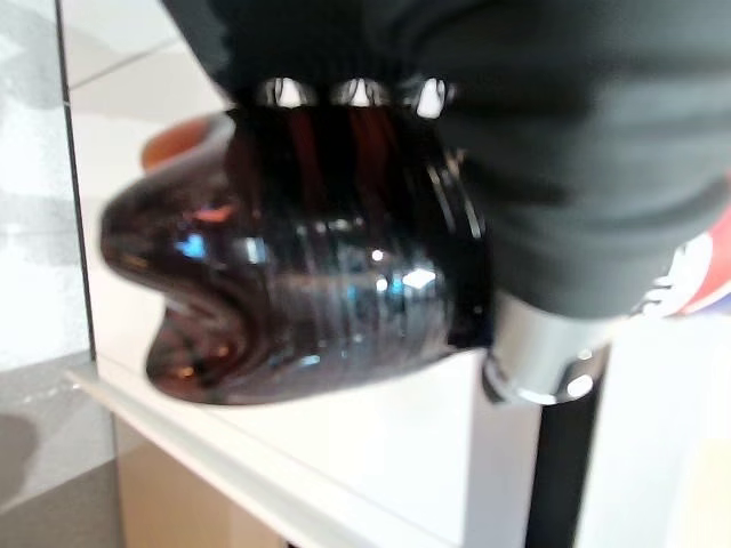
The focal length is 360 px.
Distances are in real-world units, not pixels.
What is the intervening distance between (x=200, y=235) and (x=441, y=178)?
0.054 m

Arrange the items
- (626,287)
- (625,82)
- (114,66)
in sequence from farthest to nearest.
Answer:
(114,66) → (626,287) → (625,82)

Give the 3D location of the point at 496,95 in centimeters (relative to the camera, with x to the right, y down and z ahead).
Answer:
(1.7, -2.7, 4.8)

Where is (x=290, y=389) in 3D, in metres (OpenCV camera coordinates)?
(-0.020, 0.023, 0.084)

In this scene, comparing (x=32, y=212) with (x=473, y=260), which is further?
(x=32, y=212)

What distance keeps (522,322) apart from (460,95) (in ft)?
0.147

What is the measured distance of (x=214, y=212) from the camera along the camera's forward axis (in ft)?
0.238

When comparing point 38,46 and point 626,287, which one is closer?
point 626,287

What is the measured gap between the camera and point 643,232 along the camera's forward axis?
52mm

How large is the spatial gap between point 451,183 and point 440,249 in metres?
0.016

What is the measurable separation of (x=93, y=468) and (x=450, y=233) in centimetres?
92.3

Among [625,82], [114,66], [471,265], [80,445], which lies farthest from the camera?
[80,445]

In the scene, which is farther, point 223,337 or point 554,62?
point 223,337

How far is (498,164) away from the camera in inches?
2.15

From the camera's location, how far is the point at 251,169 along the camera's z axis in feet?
0.249

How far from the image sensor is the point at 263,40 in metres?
0.067

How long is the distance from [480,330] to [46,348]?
81.1 cm

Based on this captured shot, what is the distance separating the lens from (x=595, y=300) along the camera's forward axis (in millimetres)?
64

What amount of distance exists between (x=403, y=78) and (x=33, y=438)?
871mm

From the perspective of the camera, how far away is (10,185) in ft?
1.853

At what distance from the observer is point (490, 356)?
89 millimetres

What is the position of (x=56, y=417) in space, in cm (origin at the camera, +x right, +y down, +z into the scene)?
(-57.7, 22.4, 65.0)

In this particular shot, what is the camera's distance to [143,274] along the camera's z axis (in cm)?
7.5
